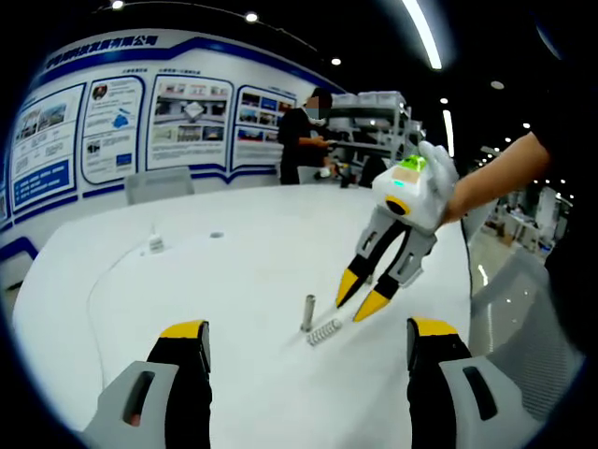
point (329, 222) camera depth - 0.692 m
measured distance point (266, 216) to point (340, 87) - 3.634 m
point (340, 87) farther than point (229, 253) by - 2.605 m
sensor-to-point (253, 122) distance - 2.165 m
